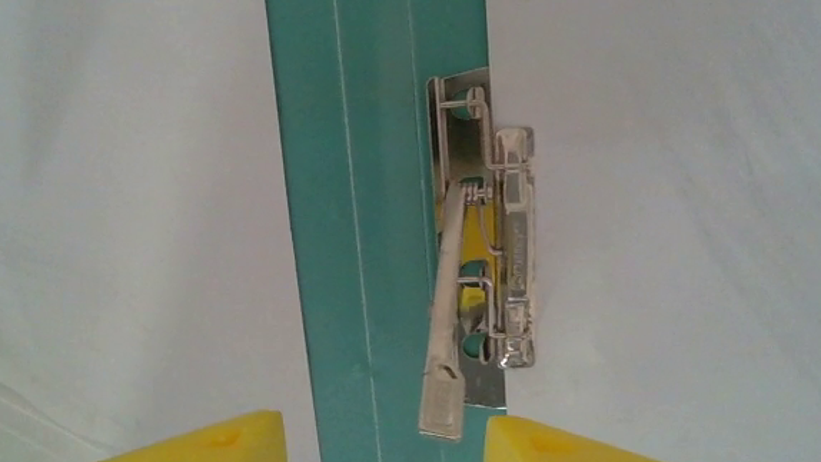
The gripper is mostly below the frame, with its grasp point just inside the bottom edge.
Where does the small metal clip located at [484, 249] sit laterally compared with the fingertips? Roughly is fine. 3 cm right
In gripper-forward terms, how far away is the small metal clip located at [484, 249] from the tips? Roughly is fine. approximately 8 cm
